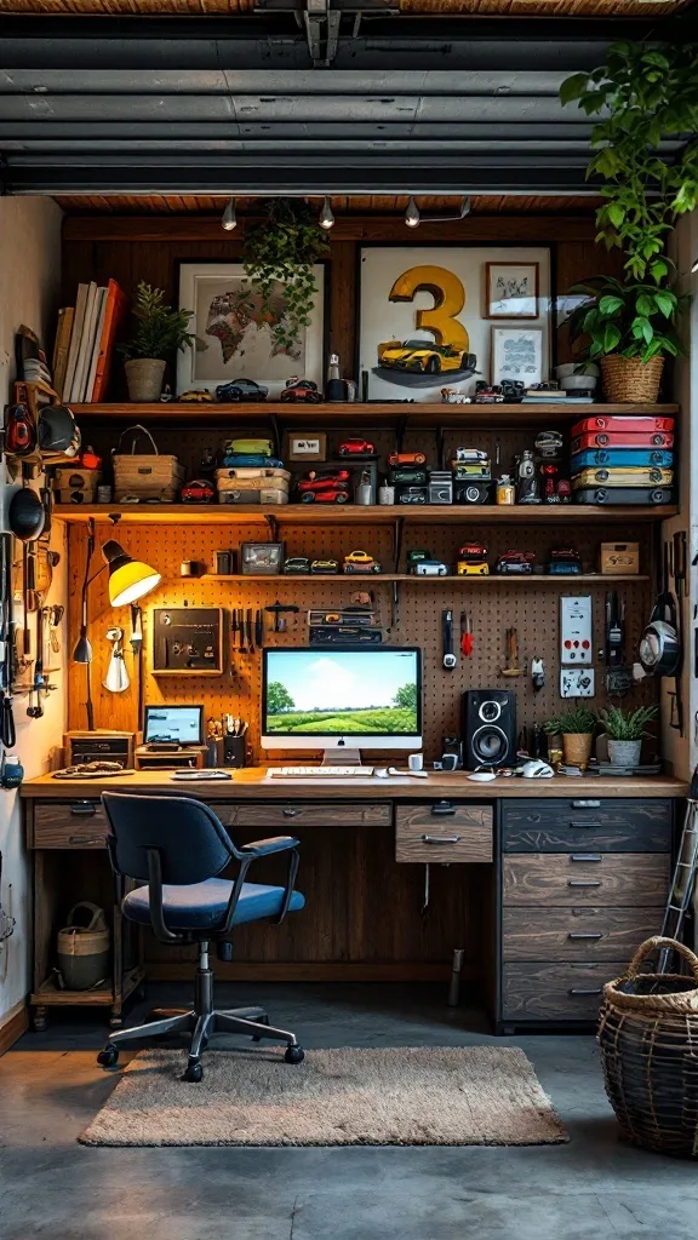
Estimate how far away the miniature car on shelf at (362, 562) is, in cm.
482.8
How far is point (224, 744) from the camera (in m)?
4.895
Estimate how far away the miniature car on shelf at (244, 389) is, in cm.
471.5
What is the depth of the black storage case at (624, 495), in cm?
459.0
